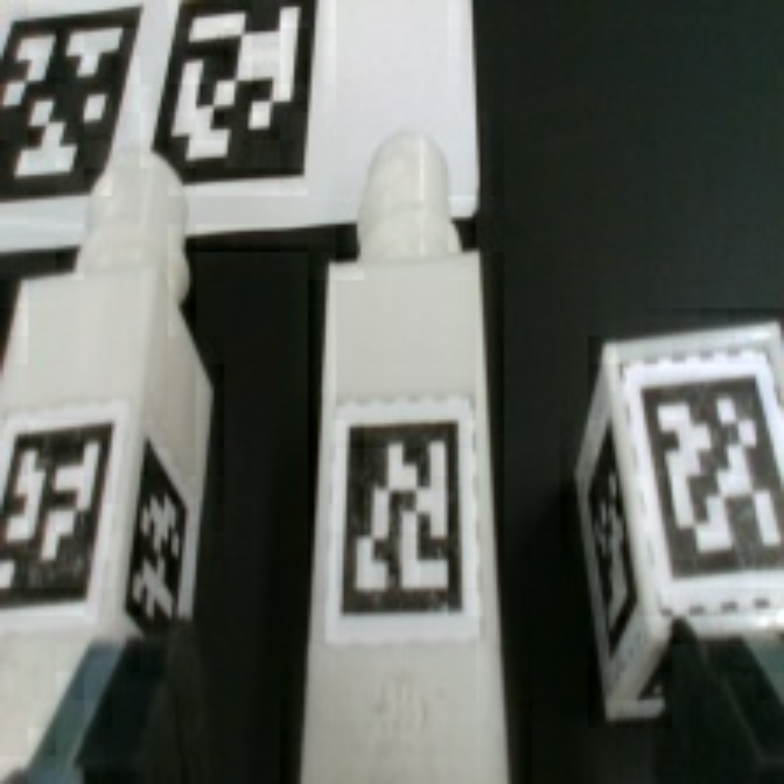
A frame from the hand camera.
(1) If the picture were gradually cropped from its left side, which of the chunky white block at (680, 463) or the square tag at (404, 558) would survive longer?
Solution: the chunky white block
(2) Say someone nudges the chunky white block at (680, 463) straight toward the middle of the picture. Would it slide left or right?
Solution: left
